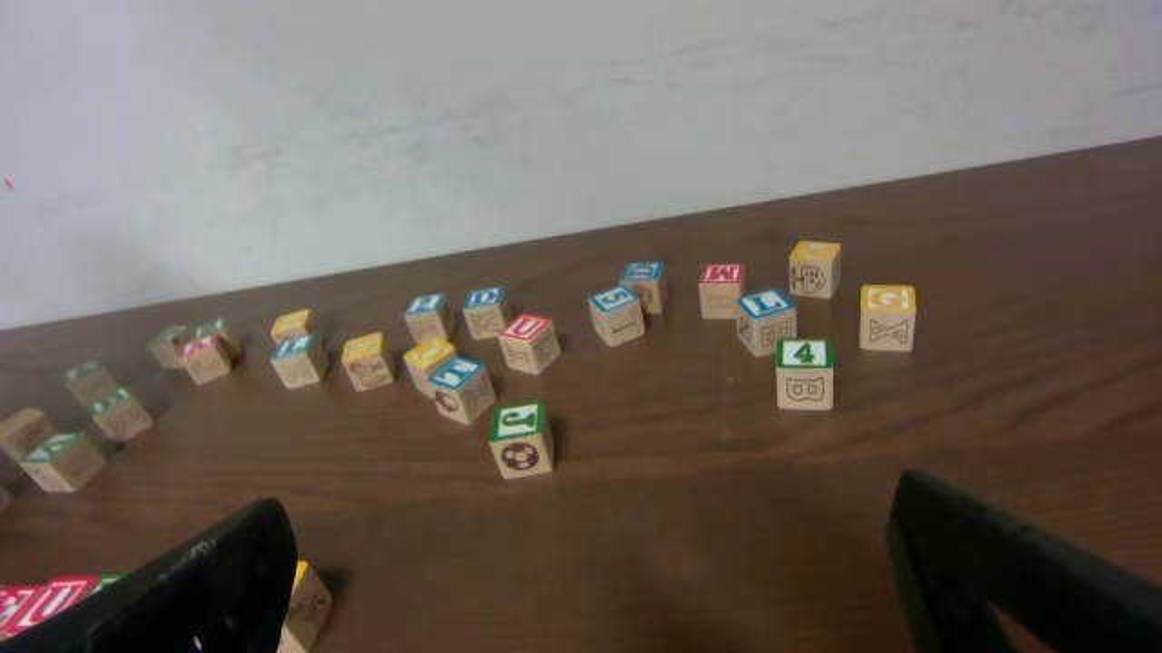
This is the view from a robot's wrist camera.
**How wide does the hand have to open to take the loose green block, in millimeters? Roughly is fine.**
34 millimetres.

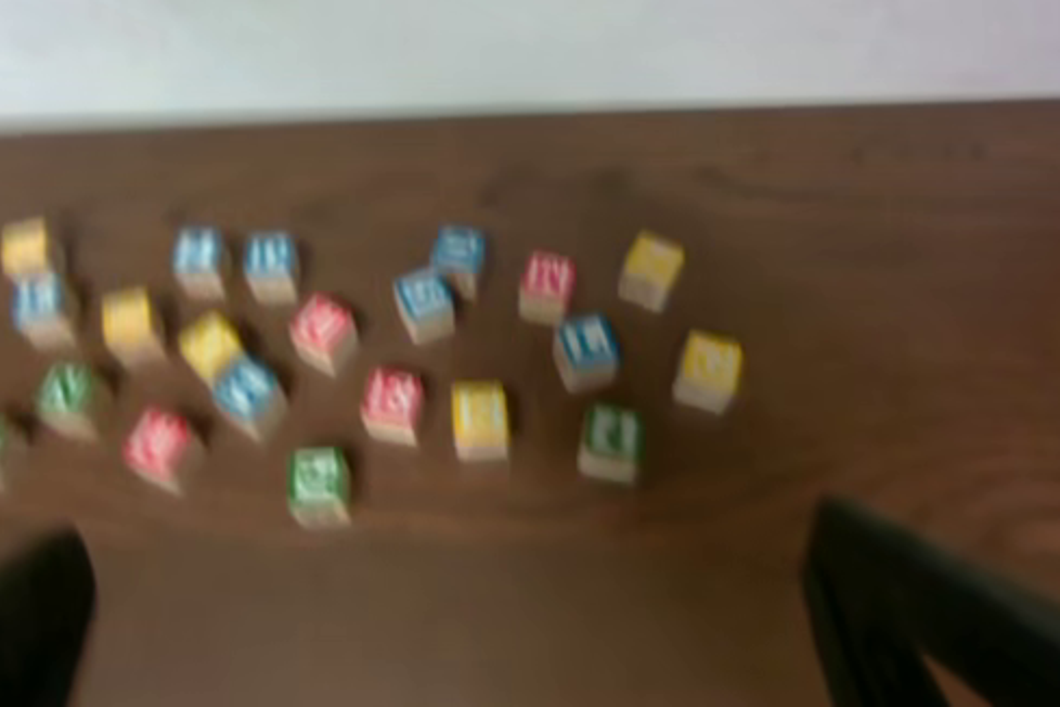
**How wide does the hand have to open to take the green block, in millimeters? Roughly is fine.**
35 millimetres.

